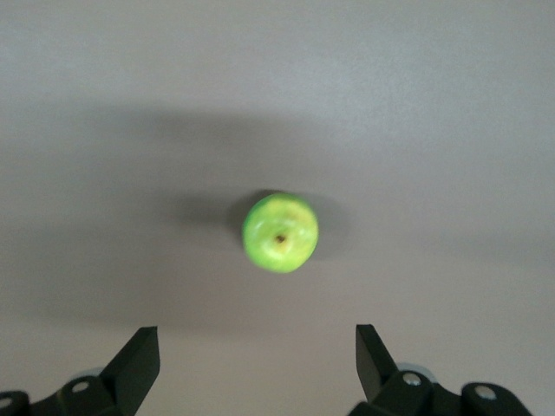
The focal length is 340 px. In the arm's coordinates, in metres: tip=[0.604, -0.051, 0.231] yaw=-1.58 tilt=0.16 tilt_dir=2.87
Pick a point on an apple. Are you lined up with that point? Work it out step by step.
Apple: pixel (280, 225)
Going straight down, the gripper lands at: (274, 222)
Error right in the picture ≈ 0.006 m
Error up in the picture ≈ -0.003 m
Picture right, in the arm's axes = (cos(yaw), sin(yaw)) = (cos(-1.58), sin(-1.58)) = (-0.009, -1.000)
Picture up, in the arm's axes = (-sin(yaw), cos(yaw)) = (1.000, -0.009)
Move = error right * picture right + error up * picture up = 0.006 * (-0.009, -1.000) + (-0.003) * (1.000, -0.009) = (-0.003, -0.006) m
Target = tip + move = (0.604, -0.051) + (-0.003, -0.006) = (0.601, -0.057) m
Length of the move = sqrt((-0.003)^2 + (-0.006)^2) = 0.007 m
Lined up (within 0.02 m)? 0.007 < 0.02, so yes
